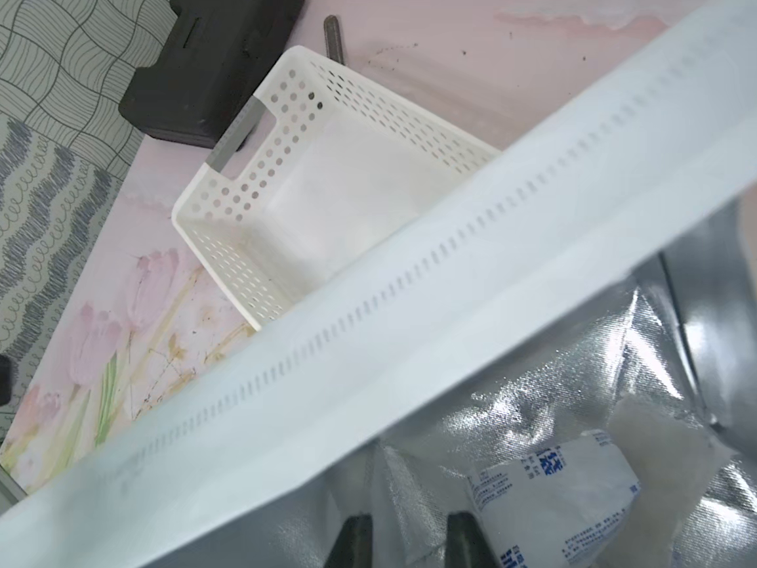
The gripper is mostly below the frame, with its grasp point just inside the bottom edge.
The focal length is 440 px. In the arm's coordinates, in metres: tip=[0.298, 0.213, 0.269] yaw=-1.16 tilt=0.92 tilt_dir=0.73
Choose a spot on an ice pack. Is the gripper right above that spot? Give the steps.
Ice pack: at (553, 515)
Going straight down, the gripper lands at: (530, 501)
Gap right in the picture ≈ 0.012 m
Gap up in the picture ≈ -0.007 m
Picture right, in the arm's axes = (cos(yaw), sin(yaw)) = (cos(-1.16), sin(-1.16)) = (0.399, -0.917)
Picture up, in the arm's axes = (-sin(yaw), cos(yaw)) = (0.917, 0.399)
Move = gap right × picture right + gap up × picture up = 0.012 × (0.399, -0.917) + (-0.007) × (0.917, 0.399) = (-0.002, -0.014) m
Goal = tip + move = (0.298, 0.213) + (-0.002, -0.014) = (0.296, 0.199) m
Distance to move = √((-0.002)² + (-0.014)²) = 0.014 m
Lined up (within 0.02 m)? 0.014 < 0.02, so yes
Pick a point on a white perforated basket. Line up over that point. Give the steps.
White perforated basket: at (325, 195)
Going straight down, the gripper lands at: (530, 501)
Gap right in the picture ≈ -0.196 m
Gap up in the picture ≈ 0.277 m
Picture right, in the arm's axes = (cos(yaw), sin(yaw)) = (cos(-1.16), sin(-1.16)) = (0.399, -0.917)
Picture up, in the arm's axes = (-sin(yaw), cos(yaw)) = (0.917, 0.399)
Move = gap right × picture right + gap up × picture up = -0.196 × (0.399, -0.917) + 0.277 × (0.917, 0.399) = (0.176, 0.290) m
Goal = tip + move = (0.298, 0.213) + (0.176, 0.290) = (0.474, 0.503) m
Distance to move = √(0.176² + 0.290²) = 0.339 m
Lined up already (within 0.02 m)? 0.339 ≥ 0.02, so no
